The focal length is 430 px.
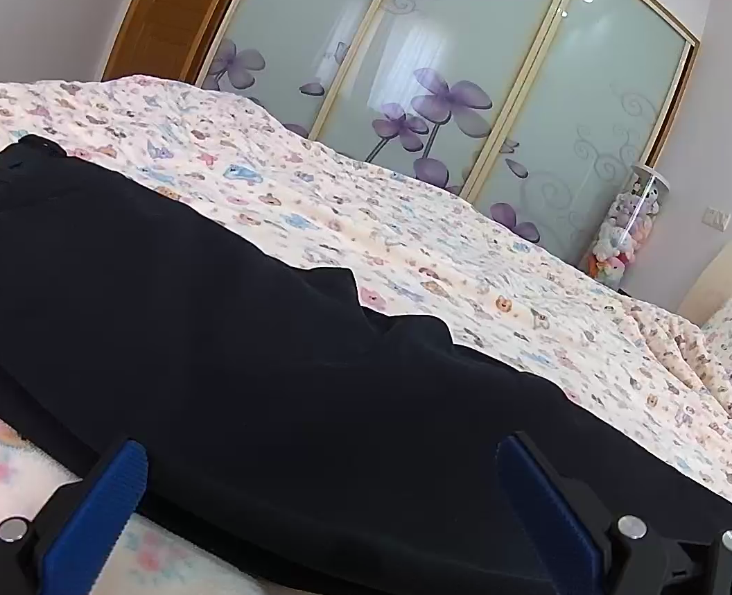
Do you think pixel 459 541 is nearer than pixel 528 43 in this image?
Yes

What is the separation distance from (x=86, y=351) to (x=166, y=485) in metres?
0.070

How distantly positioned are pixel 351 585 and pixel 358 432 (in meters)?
0.073

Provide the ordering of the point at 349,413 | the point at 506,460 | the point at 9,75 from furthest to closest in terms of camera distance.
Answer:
the point at 9,75
the point at 349,413
the point at 506,460

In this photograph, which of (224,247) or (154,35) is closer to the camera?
(224,247)

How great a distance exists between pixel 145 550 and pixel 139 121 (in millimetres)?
603

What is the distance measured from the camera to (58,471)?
10.7cm

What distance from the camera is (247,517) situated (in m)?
0.125

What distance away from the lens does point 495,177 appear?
214.9 cm

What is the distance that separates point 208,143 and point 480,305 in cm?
49.3

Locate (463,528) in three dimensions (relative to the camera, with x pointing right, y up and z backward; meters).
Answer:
(0.046, -0.101, -0.167)

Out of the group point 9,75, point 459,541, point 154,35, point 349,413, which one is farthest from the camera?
point 154,35

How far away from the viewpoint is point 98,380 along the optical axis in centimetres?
13.9

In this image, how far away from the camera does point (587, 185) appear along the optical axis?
2.120 meters

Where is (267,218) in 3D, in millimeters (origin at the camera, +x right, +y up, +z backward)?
(-107, 88, -458)

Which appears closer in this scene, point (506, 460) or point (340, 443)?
point (506, 460)

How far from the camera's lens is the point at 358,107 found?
6.753ft

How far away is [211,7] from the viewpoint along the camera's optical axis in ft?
6.020

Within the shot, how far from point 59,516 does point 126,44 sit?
11.091ft

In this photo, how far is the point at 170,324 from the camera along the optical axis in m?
0.186

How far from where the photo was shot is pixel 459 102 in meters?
2.022

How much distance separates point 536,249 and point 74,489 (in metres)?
1.271

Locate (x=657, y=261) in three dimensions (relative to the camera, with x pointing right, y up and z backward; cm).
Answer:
(146.4, 20.1, -176.9)
